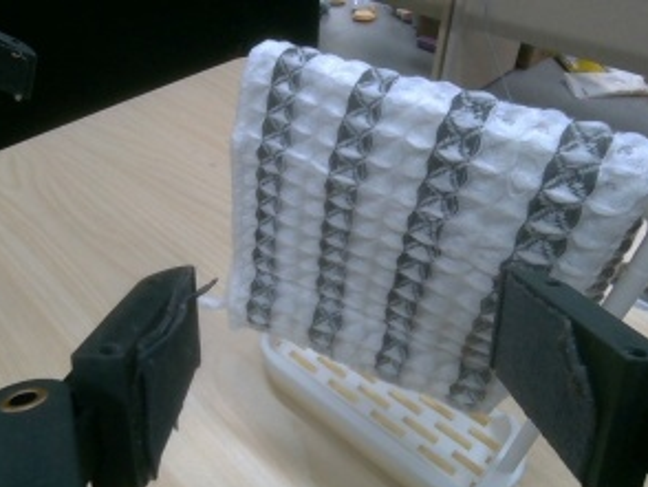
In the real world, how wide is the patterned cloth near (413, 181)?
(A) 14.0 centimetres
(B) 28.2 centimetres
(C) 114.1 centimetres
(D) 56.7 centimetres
(A)

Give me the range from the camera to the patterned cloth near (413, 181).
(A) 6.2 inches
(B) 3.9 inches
(A)

